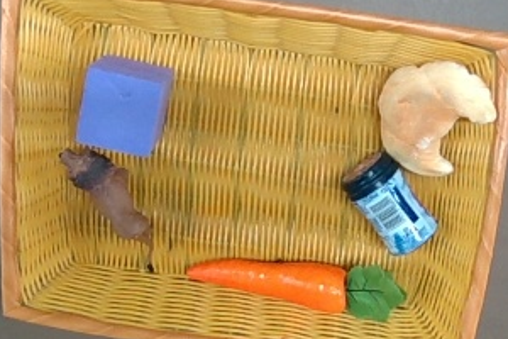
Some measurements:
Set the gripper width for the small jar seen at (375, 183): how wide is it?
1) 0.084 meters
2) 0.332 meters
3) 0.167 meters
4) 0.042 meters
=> 4) 0.042 meters
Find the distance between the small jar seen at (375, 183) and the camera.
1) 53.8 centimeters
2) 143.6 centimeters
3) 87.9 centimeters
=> 1) 53.8 centimeters
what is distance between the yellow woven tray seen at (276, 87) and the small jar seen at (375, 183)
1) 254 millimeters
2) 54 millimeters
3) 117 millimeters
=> 3) 117 millimeters
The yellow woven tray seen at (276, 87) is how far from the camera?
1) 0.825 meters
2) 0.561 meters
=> 2) 0.561 meters
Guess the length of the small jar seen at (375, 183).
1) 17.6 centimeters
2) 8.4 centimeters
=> 2) 8.4 centimeters
